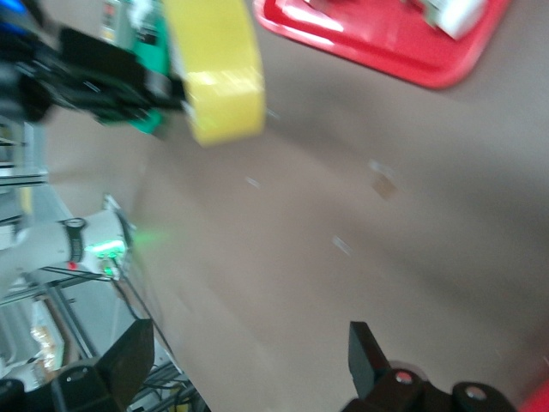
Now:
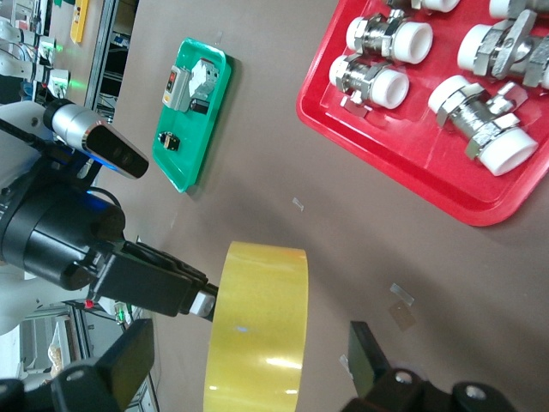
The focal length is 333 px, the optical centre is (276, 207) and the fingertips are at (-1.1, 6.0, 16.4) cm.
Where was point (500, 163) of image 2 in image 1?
[458, 27]
